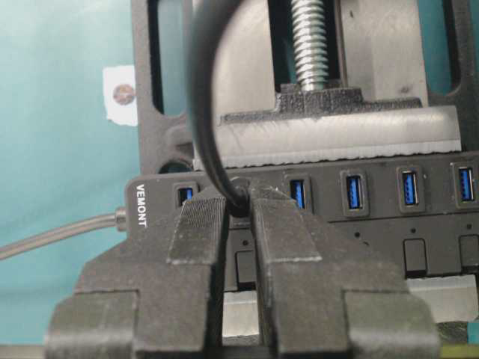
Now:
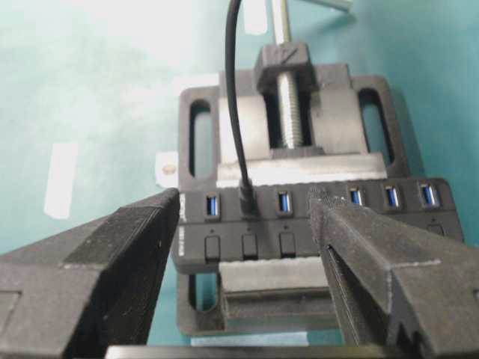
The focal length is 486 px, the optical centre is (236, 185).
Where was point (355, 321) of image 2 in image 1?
on the gripper
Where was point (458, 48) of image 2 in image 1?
out of view
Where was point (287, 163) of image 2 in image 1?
[303, 122]
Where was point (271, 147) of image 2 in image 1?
[275, 59]
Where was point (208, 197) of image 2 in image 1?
[181, 189]
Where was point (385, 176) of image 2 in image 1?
[458, 147]
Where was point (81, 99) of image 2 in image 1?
out of view
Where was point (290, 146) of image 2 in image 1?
[309, 85]
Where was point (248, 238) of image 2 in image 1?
[244, 256]
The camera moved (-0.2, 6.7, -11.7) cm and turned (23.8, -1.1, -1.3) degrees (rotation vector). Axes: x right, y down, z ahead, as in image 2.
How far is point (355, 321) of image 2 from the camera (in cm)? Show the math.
In image 1: it moves with the camera, so can't triangulate
Depth by eye: about 12.5 cm
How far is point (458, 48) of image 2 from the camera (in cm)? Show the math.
In image 1: out of view, so can't triangulate
Depth by eye: about 39.9 cm
